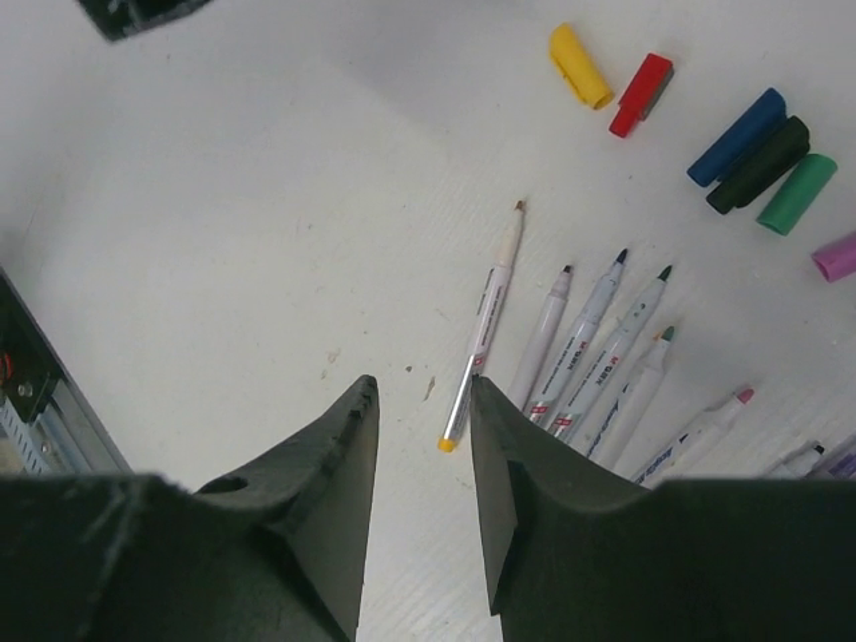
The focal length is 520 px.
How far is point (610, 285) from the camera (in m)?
0.233
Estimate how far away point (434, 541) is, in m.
0.284
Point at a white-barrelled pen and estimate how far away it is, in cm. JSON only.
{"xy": [554, 380], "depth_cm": 24.5}
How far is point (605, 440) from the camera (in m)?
0.239
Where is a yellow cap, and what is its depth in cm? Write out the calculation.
Position in the image: (578, 70)
Endpoints: (554, 32), (602, 106)
Size in pixels = √((602 - 554)² + (106 - 32)²) = 88 px
Actual size ≈ 4.2 cm
Distance from the camera = focal length × actual size / size in pixels = 520 × 4.2 / 88 = 24.8 cm
